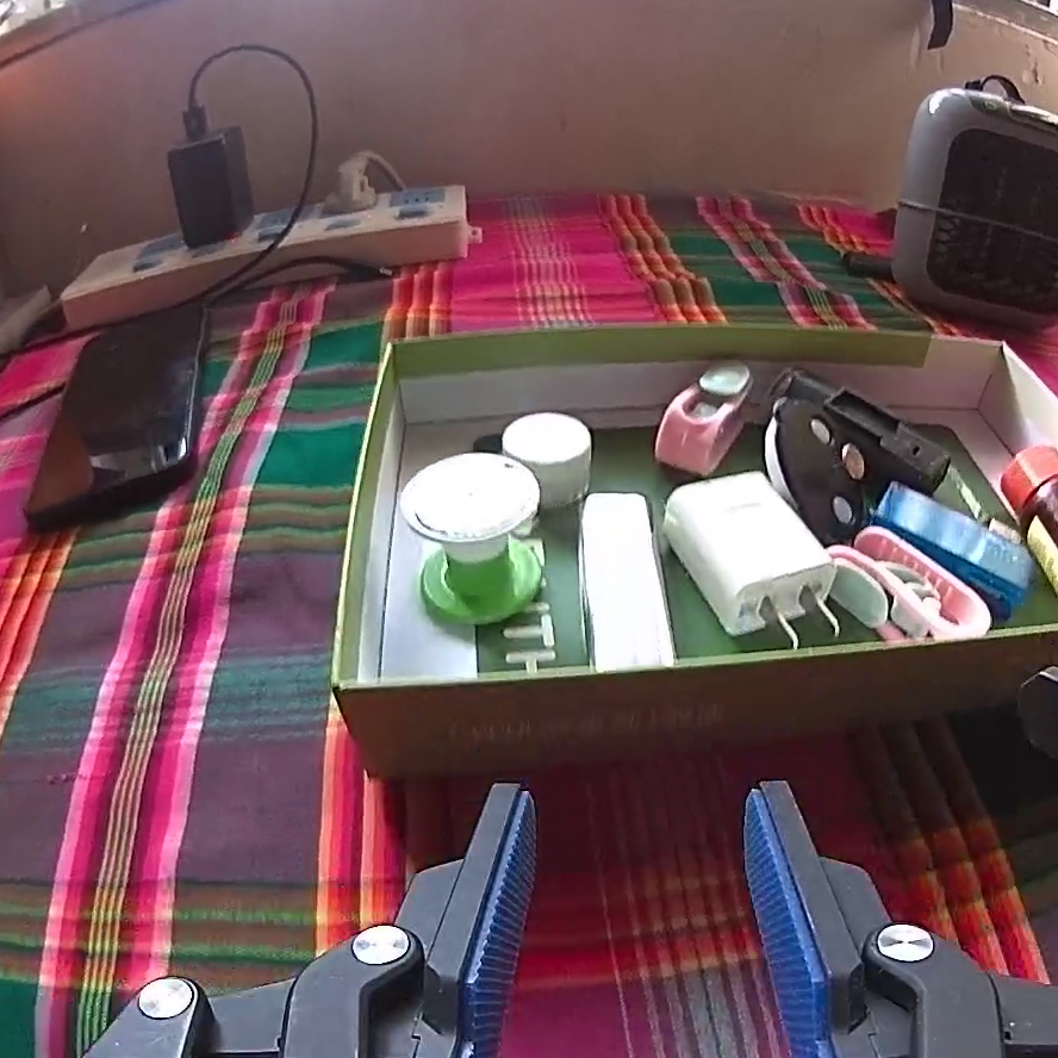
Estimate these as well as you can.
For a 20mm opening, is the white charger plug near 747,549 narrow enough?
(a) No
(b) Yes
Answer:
a
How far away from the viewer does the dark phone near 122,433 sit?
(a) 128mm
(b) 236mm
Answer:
b
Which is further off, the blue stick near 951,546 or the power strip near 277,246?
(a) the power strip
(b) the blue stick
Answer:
a
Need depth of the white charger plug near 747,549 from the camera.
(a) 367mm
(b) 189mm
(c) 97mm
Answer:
b
